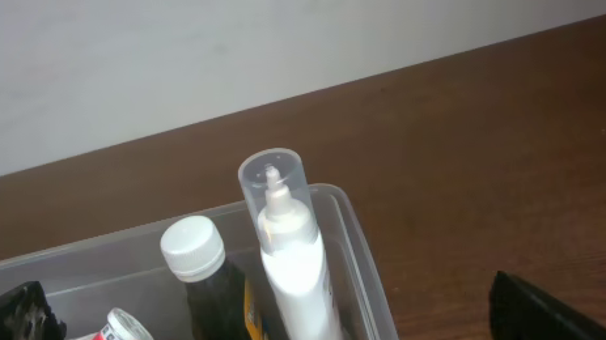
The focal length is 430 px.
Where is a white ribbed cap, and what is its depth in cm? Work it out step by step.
Location: (193, 242)
Opposite edges: (179, 221), (207, 276)
Apparent size = √((207 - 179)² + (276 - 221)²) = 62 px
Actual size ≈ 3.2 cm
Depth = focal length × actual size / apparent size = 430 × 3.2 / 62 = 22.2 cm
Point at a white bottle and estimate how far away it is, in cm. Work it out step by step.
Location: (276, 195)
Opposite edges: (267, 278), (325, 262)
Apparent size = √((325 - 267)² + (278 - 262)²) = 60 px
Actual size ≈ 2.9 cm
Depth = focal length × actual size / apparent size = 430 × 2.9 / 60 = 20.8 cm
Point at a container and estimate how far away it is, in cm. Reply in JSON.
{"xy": [105, 272], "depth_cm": 27.8}
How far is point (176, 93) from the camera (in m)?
0.633
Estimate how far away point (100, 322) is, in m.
0.299
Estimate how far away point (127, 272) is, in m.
0.279
